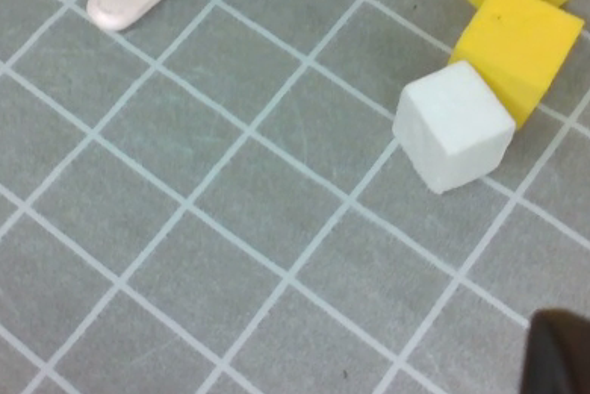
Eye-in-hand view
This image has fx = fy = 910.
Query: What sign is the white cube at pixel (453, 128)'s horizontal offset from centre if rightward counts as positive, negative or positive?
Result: Positive.
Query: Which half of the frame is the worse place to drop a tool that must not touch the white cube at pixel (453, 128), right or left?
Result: Right.
